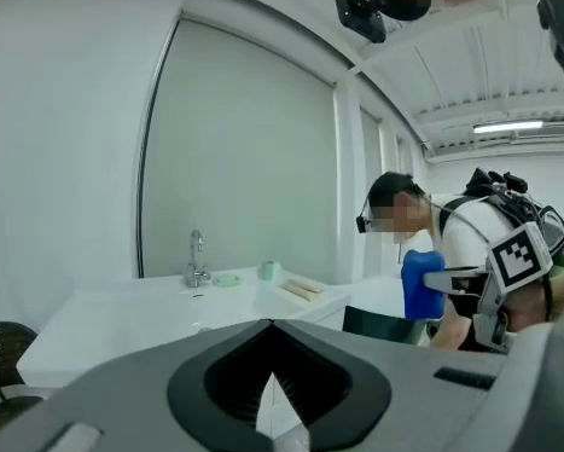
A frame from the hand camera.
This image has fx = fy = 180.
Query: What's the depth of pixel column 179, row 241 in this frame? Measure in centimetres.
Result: 89.4 cm
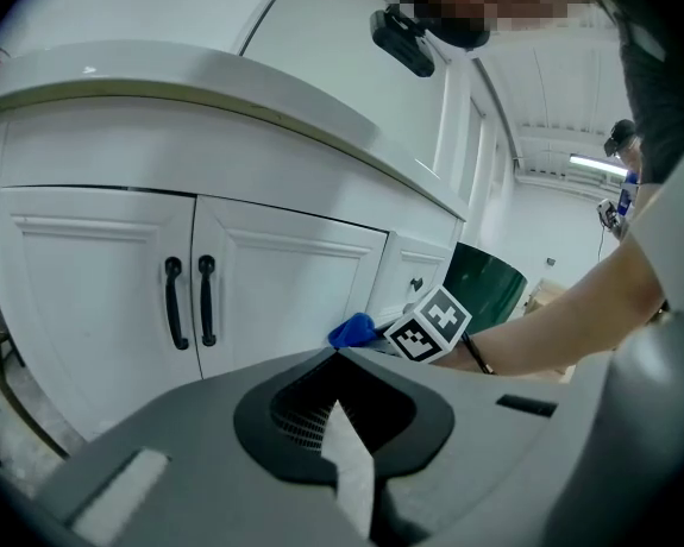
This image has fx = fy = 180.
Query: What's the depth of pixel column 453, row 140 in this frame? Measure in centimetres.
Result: 119.4 cm
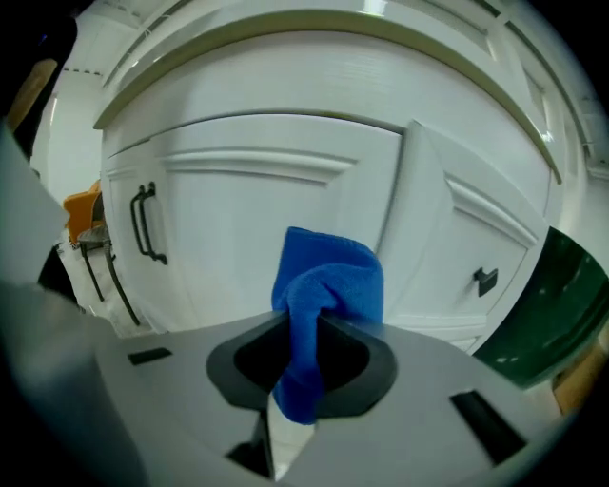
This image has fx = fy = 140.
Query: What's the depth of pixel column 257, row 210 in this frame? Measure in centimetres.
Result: 12.6 cm
